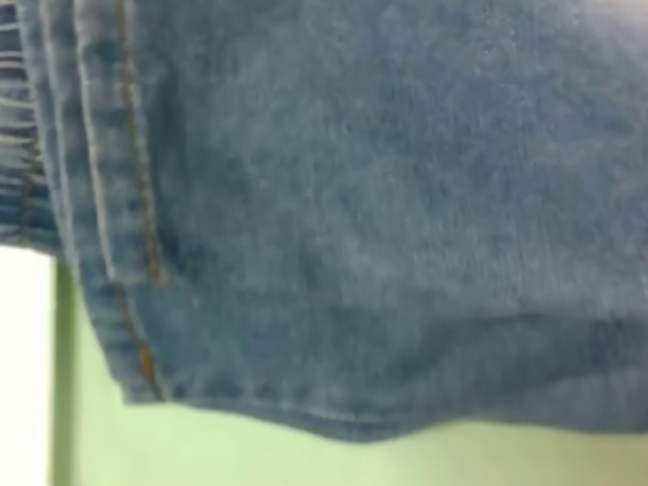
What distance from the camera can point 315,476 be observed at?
1.170ft

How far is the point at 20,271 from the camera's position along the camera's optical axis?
35.9 cm

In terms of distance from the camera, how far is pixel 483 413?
1.140ft

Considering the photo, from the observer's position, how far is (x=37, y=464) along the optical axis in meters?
0.368

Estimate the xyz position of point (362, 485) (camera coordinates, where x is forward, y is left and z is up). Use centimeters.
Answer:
(35.6, -1.3, -8.1)

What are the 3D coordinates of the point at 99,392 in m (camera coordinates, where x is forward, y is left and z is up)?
(0.360, 0.077, -0.051)

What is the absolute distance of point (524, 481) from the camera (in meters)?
0.351

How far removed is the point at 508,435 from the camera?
1.148 feet

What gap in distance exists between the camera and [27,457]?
0.368 m

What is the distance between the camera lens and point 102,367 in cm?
35.9

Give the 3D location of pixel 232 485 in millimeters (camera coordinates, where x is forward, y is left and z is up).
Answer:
(360, 31, -82)

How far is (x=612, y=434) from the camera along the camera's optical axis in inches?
13.67
